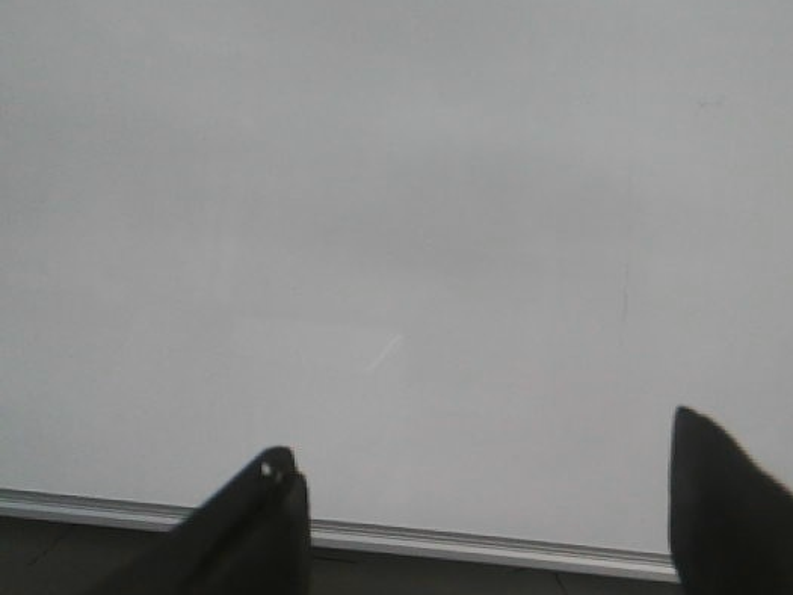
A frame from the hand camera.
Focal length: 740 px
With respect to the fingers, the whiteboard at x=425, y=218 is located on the left.
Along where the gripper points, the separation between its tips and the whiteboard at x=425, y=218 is 9 inches.
